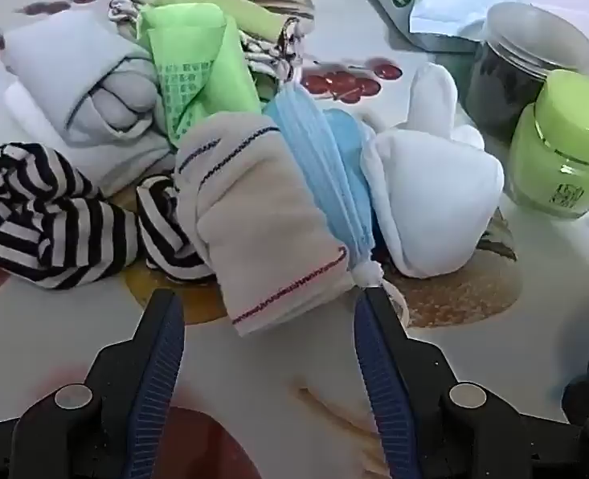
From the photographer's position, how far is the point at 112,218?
0.634 ft

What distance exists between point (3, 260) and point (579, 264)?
0.27 metres

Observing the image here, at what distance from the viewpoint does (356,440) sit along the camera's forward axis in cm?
16.6

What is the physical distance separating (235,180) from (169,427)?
9.0 centimetres

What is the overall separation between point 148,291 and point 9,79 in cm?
19.1

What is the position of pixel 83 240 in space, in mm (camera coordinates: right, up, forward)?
(-84, -2, 186)

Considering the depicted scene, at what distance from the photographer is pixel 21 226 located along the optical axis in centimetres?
18.3

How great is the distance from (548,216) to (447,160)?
0.301 feet

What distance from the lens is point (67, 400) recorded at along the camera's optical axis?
0.08 meters

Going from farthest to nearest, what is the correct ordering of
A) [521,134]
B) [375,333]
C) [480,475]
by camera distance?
[521,134] > [375,333] > [480,475]

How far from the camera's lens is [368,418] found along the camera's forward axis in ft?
0.56

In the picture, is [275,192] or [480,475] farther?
[275,192]

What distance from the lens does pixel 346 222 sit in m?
0.19

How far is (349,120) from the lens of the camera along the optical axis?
0.23 metres

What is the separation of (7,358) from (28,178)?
7.4cm

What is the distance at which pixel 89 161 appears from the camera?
207 millimetres

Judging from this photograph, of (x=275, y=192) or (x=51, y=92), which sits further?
(x=51, y=92)

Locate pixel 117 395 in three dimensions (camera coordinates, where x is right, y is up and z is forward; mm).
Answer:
(-31, -29, 82)

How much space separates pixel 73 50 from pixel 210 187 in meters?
0.10

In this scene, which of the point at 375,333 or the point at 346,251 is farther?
the point at 346,251

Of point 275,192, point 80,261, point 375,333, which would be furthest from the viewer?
point 80,261

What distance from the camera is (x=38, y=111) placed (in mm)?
208

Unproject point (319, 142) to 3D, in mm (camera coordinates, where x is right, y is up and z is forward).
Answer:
(10, 40, 201)
